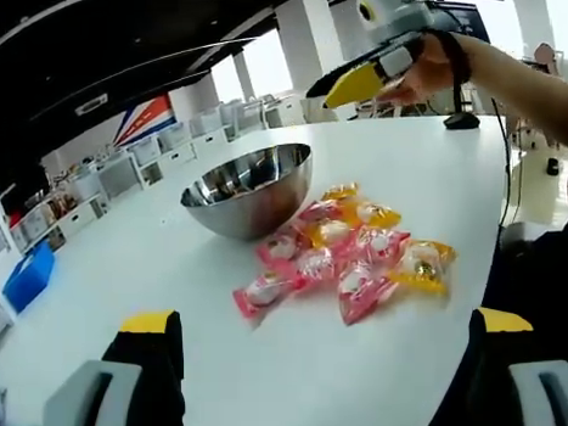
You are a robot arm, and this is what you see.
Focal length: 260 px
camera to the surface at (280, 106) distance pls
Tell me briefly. Close to 2918 mm.
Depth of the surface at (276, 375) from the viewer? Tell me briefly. Maybe 173 mm.
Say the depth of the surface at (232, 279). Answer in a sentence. It's 300 mm away.
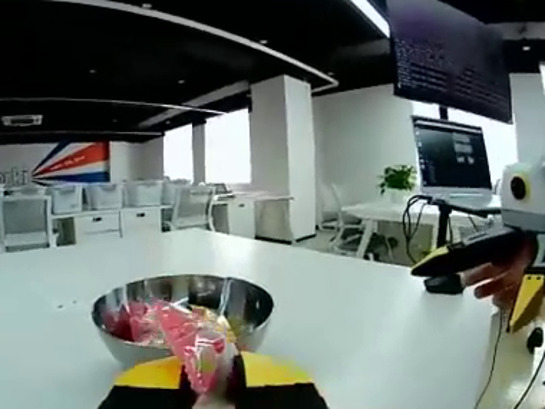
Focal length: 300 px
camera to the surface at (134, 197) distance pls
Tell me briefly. Close to 2438 mm.
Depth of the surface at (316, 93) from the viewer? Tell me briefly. Maybe 5323 mm.
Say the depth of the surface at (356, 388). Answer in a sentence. It's 281 mm away.
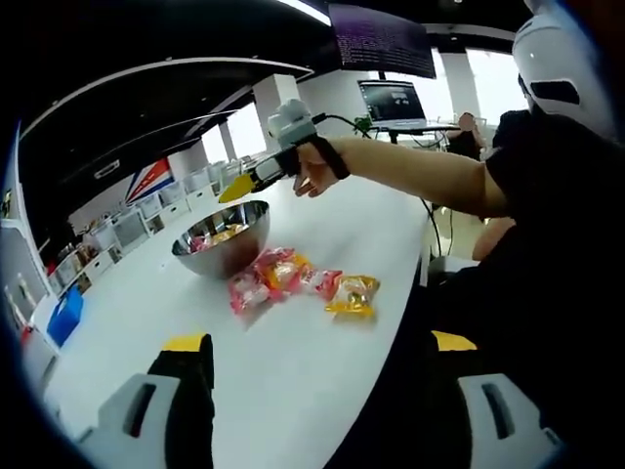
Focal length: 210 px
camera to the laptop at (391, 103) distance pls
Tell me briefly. Close to 771 mm.
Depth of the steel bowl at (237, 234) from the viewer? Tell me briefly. Maybe 271 mm.
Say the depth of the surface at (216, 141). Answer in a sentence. It's 5277 mm away.
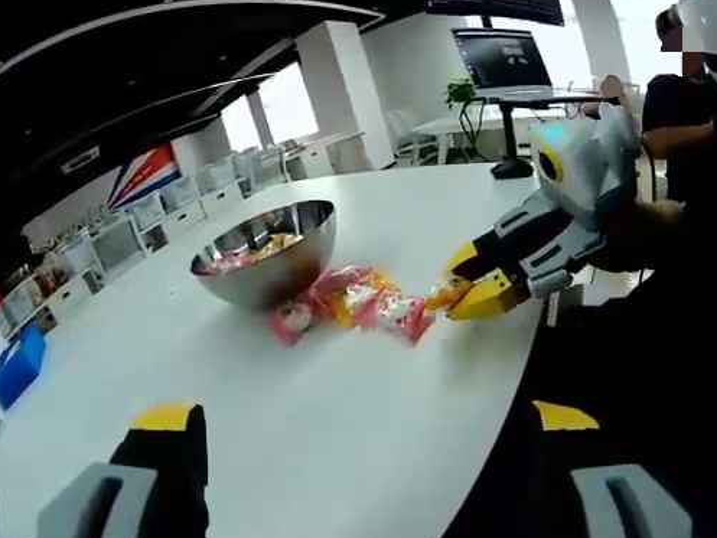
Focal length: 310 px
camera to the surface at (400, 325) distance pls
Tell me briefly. Close to 267 mm.
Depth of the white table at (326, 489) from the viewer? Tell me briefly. Maybe 157 mm.
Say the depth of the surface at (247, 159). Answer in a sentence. It's 2517 mm away.
